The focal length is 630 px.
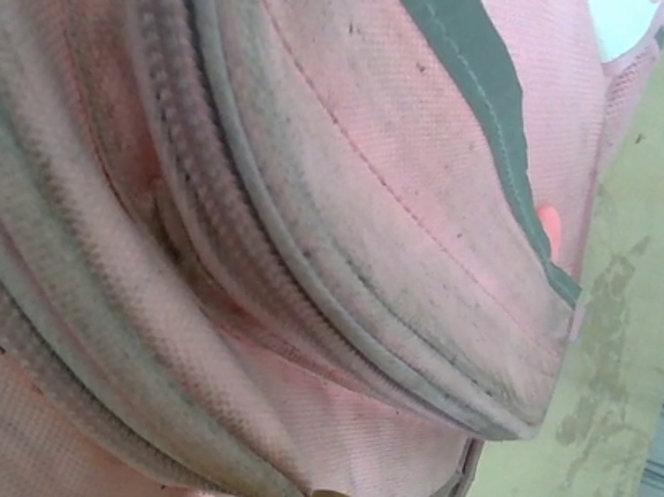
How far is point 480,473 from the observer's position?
1.274ft

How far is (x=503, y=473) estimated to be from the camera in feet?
1.34

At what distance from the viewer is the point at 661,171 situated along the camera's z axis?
1.643 ft

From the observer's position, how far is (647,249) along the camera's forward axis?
0.51 meters

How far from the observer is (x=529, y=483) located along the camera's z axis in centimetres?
43.9

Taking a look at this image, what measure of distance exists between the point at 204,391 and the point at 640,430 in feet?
1.98

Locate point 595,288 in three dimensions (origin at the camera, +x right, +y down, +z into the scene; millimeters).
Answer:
(185, 28, 454)

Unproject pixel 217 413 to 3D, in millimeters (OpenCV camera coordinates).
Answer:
(-15, 22, 83)

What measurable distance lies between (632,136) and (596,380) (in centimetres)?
18.1

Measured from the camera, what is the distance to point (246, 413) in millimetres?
84

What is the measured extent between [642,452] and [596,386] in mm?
167

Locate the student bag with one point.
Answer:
[264,155]

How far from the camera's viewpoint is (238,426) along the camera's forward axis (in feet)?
0.28

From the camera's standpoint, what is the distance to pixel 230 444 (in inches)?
3.28
